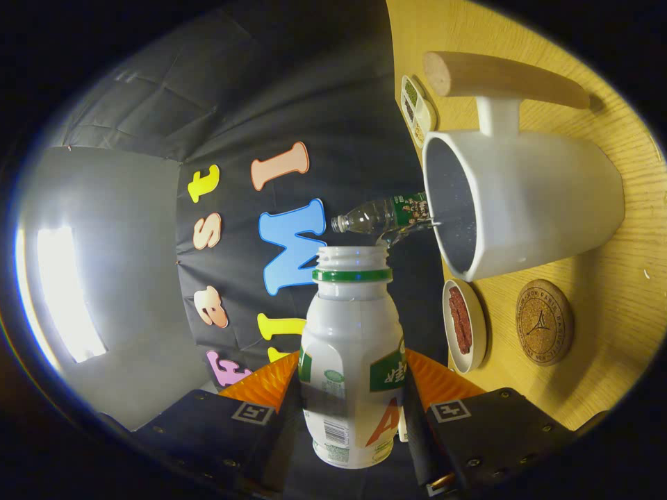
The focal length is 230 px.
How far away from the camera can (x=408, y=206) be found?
269 mm

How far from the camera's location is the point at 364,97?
0.720 metres

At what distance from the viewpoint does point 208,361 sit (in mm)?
1015

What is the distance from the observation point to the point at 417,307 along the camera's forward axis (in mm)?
682

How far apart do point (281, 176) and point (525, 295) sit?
2.986ft

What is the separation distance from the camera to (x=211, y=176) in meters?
1.006

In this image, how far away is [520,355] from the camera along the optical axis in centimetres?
14.4

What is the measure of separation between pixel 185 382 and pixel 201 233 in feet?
4.187

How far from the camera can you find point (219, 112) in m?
0.719

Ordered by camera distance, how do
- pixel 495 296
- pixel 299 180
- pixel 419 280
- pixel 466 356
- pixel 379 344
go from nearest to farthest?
pixel 379 344
pixel 495 296
pixel 466 356
pixel 419 280
pixel 299 180

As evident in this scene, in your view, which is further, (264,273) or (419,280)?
(264,273)

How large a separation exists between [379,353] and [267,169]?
967mm

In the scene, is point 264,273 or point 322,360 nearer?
point 322,360

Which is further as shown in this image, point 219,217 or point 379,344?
point 219,217

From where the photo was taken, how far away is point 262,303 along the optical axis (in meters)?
0.885

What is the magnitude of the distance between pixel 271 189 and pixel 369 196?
406 millimetres

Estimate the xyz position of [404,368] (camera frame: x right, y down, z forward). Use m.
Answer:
(0.034, 0.069, 0.096)

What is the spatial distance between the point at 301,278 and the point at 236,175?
63.7 cm

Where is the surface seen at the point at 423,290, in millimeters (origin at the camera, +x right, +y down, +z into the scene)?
(287, 149, 680)

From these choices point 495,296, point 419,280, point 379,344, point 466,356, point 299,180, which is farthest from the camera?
point 299,180

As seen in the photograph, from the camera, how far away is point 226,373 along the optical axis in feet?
3.150

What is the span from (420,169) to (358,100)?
43.1cm

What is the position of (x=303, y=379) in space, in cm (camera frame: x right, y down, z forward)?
(-1.7, 7.4, 9.6)
